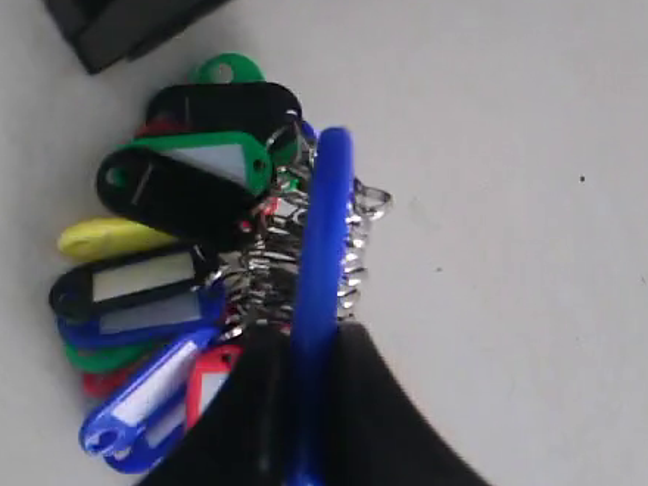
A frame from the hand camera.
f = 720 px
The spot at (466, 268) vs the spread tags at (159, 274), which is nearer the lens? The spread tags at (159, 274)
